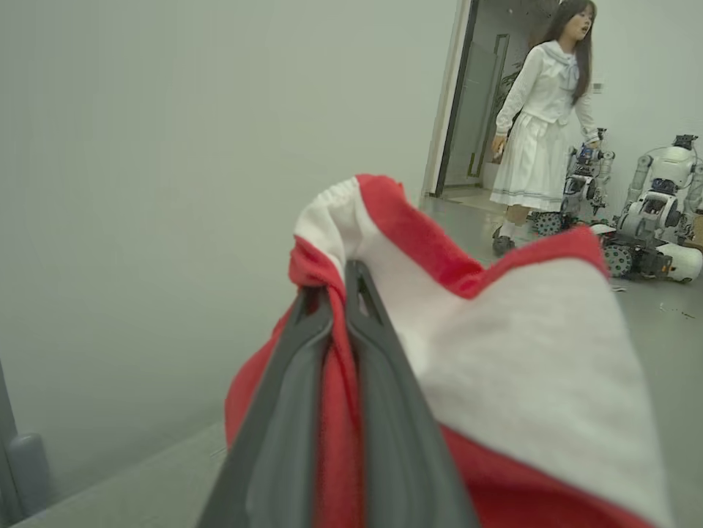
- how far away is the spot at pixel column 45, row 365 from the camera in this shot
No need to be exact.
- 0.47 m
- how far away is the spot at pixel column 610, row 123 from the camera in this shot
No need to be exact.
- 3.18 m
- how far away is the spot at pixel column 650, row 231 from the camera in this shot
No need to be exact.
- 2.62 m
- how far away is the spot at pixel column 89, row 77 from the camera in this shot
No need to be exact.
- 0.40 m
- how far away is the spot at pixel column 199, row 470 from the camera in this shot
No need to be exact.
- 0.34 m
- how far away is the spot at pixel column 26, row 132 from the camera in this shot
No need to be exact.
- 0.37 m
